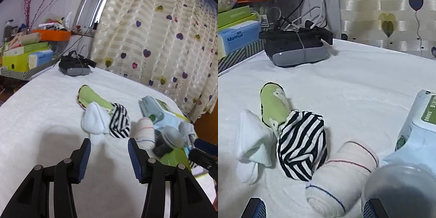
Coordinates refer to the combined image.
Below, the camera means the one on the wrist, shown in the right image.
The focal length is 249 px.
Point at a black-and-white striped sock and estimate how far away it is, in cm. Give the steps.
Position in the image: (301, 146)
Opposite edges: (298, 180), (306, 111)
Apparent size = √((306 − 298)² + (180 − 111)²) = 69 px
Physical size ≈ 8.2 cm
Depth = focal length × physical size ÷ apparent size = 249 × 8.2 ÷ 69 = 29.6 cm
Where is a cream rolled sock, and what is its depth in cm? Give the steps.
Position in the image: (342, 178)
Opposite edges: (315, 212), (367, 146)
Apparent size = √((367 − 315)² + (212 − 146)²) = 84 px
Physical size ≈ 8.1 cm
Depth = focal length × physical size ÷ apparent size = 249 × 8.1 ÷ 84 = 24.0 cm
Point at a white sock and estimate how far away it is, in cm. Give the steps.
Position in the image: (251, 146)
Opposite edges: (255, 182), (256, 115)
Apparent size = √((256 − 255)² + (182 − 115)²) = 67 px
Physical size ≈ 7.7 cm
Depth = focal length × physical size ÷ apparent size = 249 × 7.7 ÷ 67 = 28.6 cm
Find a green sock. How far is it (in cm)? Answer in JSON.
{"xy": [273, 105], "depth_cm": 31.7}
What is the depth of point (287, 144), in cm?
27.8
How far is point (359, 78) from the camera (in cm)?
45.7
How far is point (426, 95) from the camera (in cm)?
28.6
